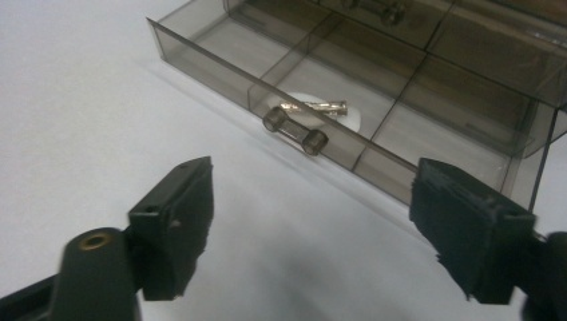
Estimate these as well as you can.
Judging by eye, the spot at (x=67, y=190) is 5.7 inches from the camera.
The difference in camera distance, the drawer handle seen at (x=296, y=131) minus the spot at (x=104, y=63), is -1.5 inches.
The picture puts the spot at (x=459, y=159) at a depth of 6.7 inches.
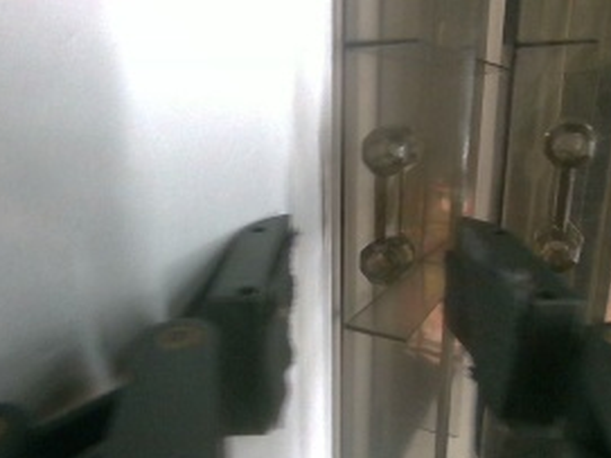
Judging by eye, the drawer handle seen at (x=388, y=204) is 4.0 inches from the camera.
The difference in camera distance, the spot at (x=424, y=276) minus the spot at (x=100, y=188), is 1.4 inches.
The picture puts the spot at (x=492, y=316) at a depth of 3.0 inches.
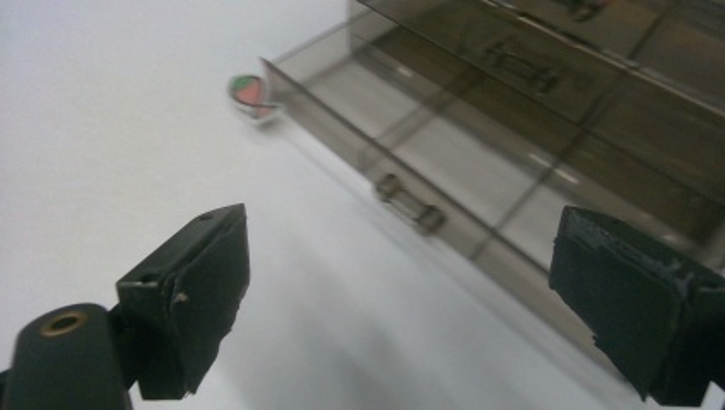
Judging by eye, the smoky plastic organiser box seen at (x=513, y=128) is 7.8 inches from the camera.
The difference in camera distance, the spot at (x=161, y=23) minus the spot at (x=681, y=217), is 4.1 inches.
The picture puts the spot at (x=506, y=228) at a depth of 7.2 inches.
